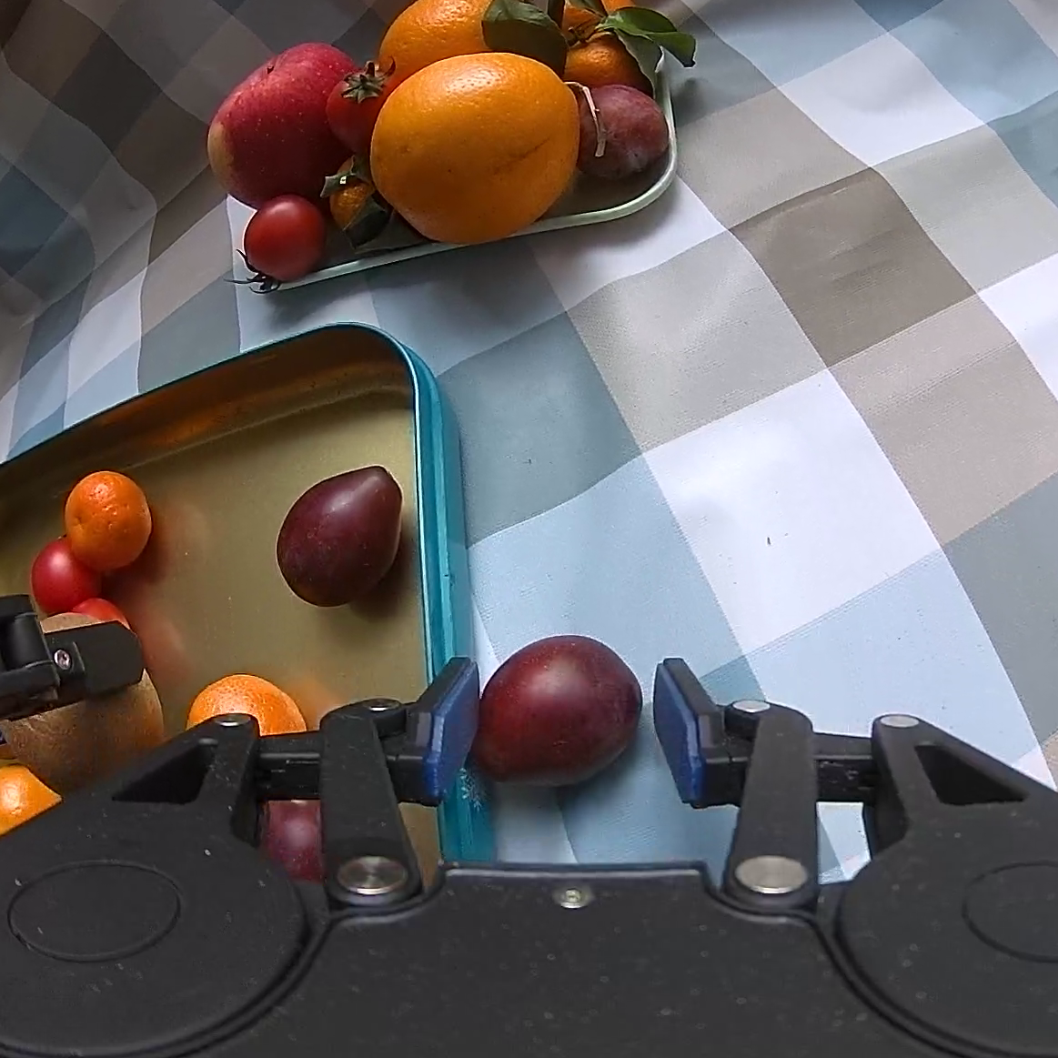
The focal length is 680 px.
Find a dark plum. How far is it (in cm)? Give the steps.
Location: (557, 706)
Edge pixels: (550, 785), (569, 634)
Apparent size = sqrt((569 - 550)^2 + (785 - 634)^2) = 152 px
Physical size ≈ 3.2 cm
Distance = focal length * physical size / apparent size = 680 * 3.2 / 152 = 14.3 cm
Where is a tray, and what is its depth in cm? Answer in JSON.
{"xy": [436, 468], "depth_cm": 17.7}
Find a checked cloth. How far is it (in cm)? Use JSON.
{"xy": [933, 380], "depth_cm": 17.2}
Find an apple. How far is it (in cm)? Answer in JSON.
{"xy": [277, 125], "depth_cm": 19.8}
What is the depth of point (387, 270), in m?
0.235
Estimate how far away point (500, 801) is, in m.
0.164
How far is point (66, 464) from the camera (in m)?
0.234
